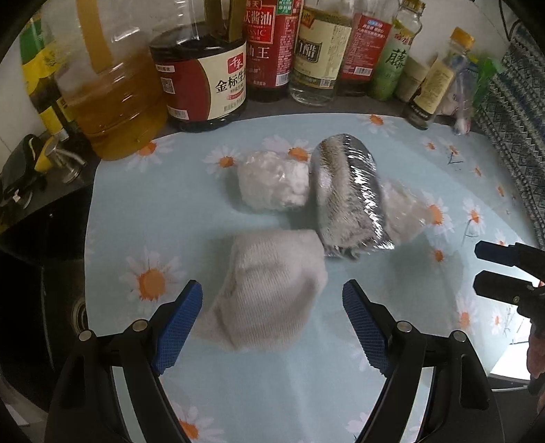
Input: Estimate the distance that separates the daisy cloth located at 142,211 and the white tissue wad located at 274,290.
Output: roughly 5.9 inches
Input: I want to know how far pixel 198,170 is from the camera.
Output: roughly 7.9 inches
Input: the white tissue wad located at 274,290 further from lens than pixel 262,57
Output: no
